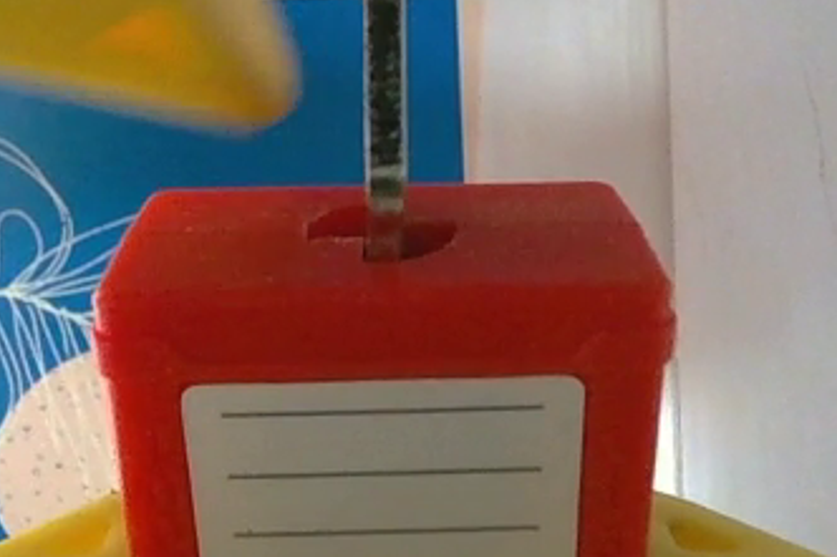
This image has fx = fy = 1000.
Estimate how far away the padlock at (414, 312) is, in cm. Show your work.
Physical size ≈ 3.8 cm
Edges: (105, 281), (672, 338)
Size in the image = sqrt((672 - 105)^2 + (338 - 281)^2) = 570 px
Distance = focal length * physical size / size in the image = 1000 * 3.8 / 570 = 6.7 cm
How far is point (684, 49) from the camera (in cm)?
56.5
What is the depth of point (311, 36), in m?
0.622
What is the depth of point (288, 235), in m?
0.072
